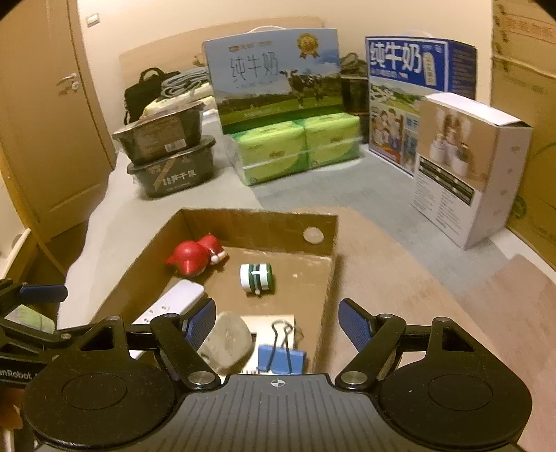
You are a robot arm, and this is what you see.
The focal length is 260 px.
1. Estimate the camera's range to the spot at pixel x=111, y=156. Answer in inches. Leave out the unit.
54
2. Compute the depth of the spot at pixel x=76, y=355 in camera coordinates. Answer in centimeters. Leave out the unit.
5
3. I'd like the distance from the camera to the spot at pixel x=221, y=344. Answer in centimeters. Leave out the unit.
20
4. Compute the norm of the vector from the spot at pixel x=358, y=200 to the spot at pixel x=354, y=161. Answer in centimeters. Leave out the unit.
16
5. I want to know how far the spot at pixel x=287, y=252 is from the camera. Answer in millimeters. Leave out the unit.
334
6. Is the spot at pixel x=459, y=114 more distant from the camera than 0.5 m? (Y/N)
N
